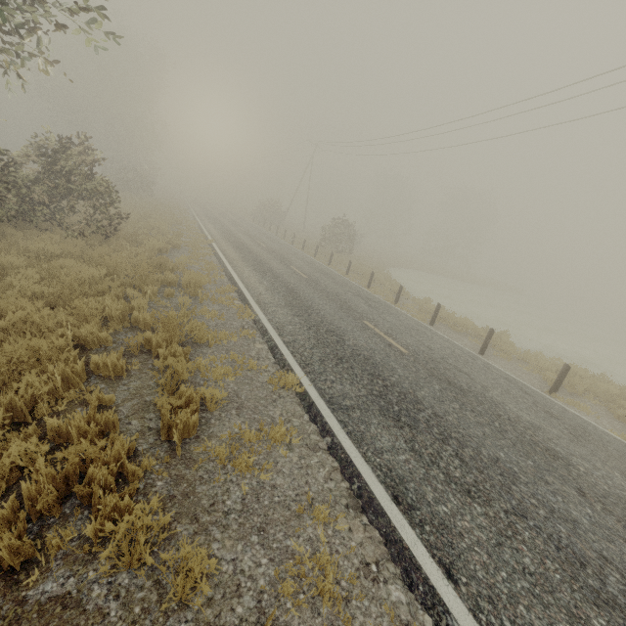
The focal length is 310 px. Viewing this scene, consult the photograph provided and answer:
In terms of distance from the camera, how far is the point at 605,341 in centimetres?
2656

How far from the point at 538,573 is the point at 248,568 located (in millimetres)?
3116

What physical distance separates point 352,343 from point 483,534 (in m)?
5.07

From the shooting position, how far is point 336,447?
4641 mm

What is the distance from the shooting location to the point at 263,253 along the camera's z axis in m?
18.3

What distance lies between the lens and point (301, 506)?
3.69 m

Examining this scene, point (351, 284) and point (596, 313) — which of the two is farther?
point (596, 313)

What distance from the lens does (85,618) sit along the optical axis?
234 cm

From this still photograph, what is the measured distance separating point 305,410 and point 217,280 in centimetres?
769

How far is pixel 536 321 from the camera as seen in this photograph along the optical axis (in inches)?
1057

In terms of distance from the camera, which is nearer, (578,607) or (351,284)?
(578,607)

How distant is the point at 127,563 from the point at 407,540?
2.76 meters

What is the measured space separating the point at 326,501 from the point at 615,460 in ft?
20.6

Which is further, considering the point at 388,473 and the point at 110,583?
the point at 388,473

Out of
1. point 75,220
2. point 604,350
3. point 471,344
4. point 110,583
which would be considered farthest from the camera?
point 604,350

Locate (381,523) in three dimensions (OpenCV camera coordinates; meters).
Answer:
(0.80, 2.45, 3.64)

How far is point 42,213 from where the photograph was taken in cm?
1084

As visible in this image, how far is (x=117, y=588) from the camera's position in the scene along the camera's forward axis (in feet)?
8.36

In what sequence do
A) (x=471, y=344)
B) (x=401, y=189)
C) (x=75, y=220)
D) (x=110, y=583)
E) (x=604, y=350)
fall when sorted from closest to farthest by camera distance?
(x=110, y=583), (x=471, y=344), (x=75, y=220), (x=604, y=350), (x=401, y=189)

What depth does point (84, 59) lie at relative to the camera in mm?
34531

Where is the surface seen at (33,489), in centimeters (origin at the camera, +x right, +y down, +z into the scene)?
(-257, 162, 288)

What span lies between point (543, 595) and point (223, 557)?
3.26 metres

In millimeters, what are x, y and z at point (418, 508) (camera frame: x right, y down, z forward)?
(1301, 2415, 3873)
